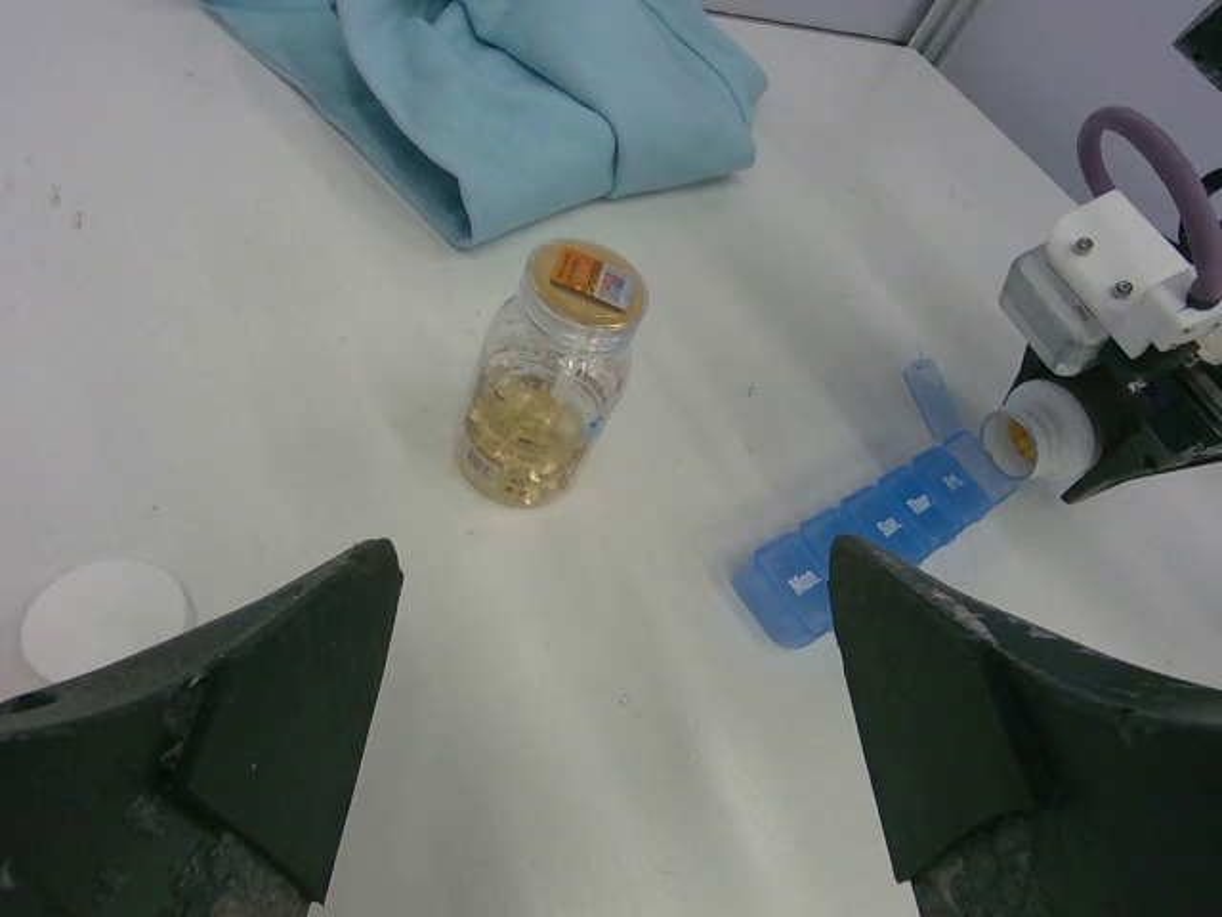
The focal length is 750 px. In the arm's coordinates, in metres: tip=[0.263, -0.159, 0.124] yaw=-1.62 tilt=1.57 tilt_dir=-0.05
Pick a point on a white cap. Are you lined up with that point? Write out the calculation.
White cap: at (105, 616)
Going straight down, the gripper lands at: (496, 739)
Offset right in the picture ~ -0.116 m
Offset up in the picture ~ 0.020 m
Picture right, in the arm's axes = (cos(yaw), sin(yaw)) = (cos(-1.62), sin(-1.62)) = (-0.049, -0.999)
Picture up, in the arm's axes = (-sin(yaw), cos(yaw)) = (0.999, -0.049)
Move = offset right * picture right + offset up * picture up = -0.116 * (-0.049, -0.999) + 0.020 * (0.999, -0.049) = (0.026, 0.115) m
New position = tip + move = (0.263, -0.159) + (0.026, 0.115) = (0.289, -0.044) m
Length of the move = sqrt(0.026**2 + 0.115**2) = 0.118 m
Lined up (within 0.02 m)? 0.118 >= 0.02, so no
